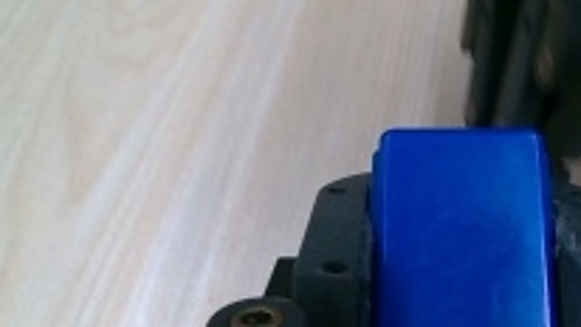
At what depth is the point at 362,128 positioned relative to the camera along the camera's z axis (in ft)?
0.66

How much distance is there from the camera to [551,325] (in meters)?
0.07

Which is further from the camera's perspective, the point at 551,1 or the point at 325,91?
the point at 325,91

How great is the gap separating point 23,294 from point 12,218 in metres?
0.03

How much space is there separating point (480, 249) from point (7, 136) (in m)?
0.20

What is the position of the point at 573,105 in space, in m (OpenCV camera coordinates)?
(0.052, -0.011, 0.107)

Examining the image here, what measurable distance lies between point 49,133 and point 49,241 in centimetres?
4.5

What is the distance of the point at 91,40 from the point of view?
0.843 ft

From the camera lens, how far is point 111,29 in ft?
0.85

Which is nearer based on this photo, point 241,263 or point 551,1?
point 551,1

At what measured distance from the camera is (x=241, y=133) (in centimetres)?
21.2

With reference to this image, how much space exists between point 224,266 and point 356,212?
0.11 meters

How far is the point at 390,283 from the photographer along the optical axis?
7.0cm

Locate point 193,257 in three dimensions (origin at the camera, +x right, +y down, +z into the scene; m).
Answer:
(-0.028, 0.028, 0.187)

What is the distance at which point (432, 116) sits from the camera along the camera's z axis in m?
0.20

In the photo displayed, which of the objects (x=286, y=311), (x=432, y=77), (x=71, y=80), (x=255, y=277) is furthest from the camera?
(x=71, y=80)

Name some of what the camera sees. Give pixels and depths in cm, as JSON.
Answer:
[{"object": "glossy blue plastic-and-metal stapler", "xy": [463, 300], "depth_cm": 6.7}]

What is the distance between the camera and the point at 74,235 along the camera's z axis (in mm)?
203
